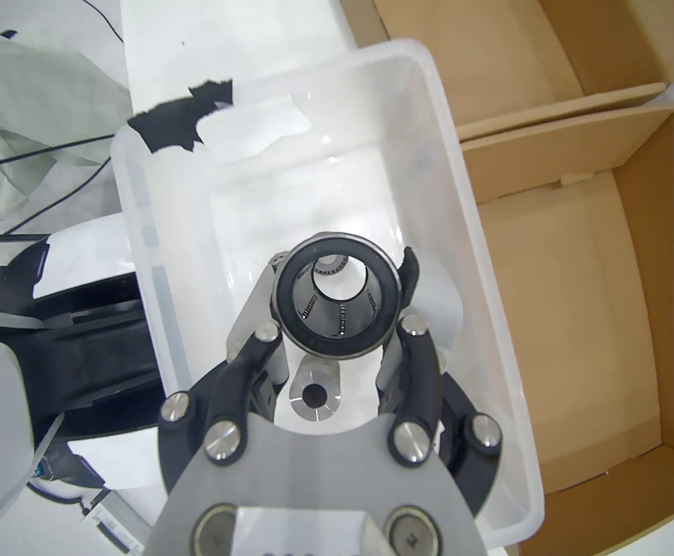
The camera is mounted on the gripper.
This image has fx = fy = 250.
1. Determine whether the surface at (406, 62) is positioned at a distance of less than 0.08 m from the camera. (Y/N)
N.
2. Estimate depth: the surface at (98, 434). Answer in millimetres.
It's roughly 457 mm from the lens.
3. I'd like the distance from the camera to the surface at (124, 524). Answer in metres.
About 0.718 m from the camera.
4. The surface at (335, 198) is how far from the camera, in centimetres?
23.1 cm or so.
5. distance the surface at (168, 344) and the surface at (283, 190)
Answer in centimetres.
Close to 15.5 cm.
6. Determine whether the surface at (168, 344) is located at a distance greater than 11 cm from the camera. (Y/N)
Y.
